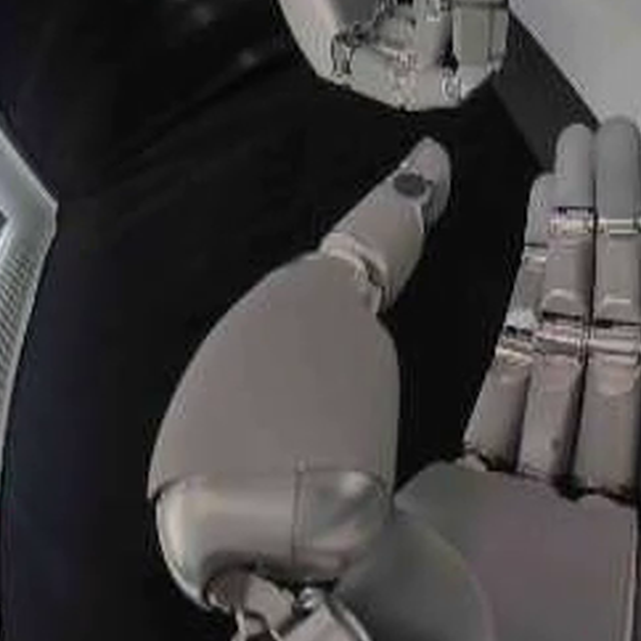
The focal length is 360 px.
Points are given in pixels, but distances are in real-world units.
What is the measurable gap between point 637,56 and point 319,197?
2.600 ft

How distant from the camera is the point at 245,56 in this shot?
1205 mm

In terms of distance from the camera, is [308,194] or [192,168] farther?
[192,168]

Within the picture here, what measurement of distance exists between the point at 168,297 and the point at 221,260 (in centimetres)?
18.0

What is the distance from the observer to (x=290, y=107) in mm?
1120

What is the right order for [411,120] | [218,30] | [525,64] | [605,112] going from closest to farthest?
[605,112]
[525,64]
[411,120]
[218,30]

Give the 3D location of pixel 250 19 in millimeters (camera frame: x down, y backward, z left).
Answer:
(-804, -1103, 299)

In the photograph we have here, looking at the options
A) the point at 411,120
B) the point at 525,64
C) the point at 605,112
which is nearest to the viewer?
the point at 605,112

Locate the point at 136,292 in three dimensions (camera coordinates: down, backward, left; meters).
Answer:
(-0.051, -1.058, 0.558)

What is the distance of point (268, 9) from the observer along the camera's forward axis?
1.082m

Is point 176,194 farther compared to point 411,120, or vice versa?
point 176,194

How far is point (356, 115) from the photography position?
973 mm

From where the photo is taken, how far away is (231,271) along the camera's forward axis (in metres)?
0.916

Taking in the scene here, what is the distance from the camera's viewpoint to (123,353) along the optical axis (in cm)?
97.9

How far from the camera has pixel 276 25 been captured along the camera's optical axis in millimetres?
1125

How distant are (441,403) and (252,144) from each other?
2.935 ft

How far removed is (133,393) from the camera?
904 mm

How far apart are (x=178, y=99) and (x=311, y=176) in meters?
0.741

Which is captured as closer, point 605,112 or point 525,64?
point 605,112

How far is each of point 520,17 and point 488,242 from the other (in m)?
0.372

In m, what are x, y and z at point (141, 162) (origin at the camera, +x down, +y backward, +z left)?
(-0.474, -1.394, 0.762)

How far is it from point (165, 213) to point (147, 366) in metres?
0.439

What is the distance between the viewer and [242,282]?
0.883m
